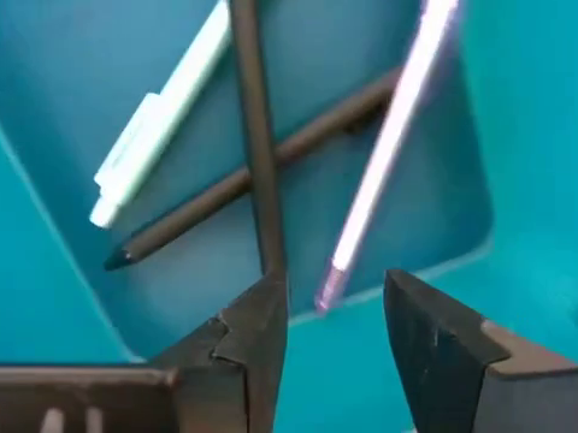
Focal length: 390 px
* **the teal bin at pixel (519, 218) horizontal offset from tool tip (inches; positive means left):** -3
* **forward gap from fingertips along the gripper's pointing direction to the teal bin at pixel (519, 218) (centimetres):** 4
